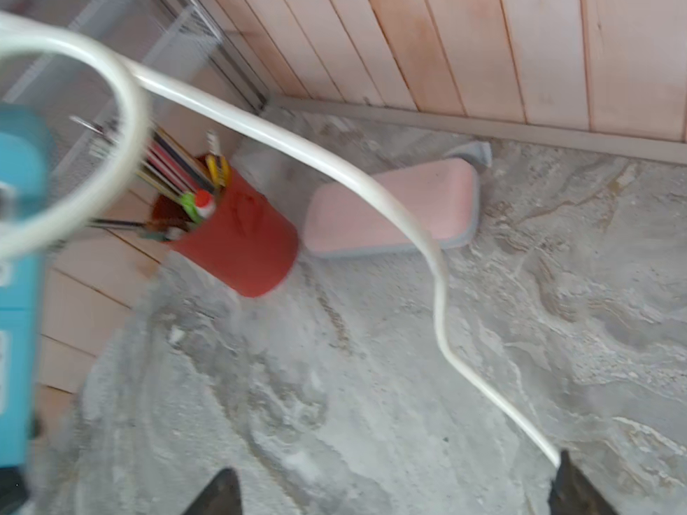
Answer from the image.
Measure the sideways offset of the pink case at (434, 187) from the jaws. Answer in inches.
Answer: Right: 1.0in
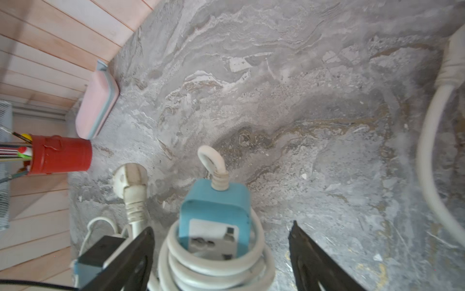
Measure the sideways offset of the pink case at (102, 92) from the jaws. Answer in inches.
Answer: Left: 11.1in
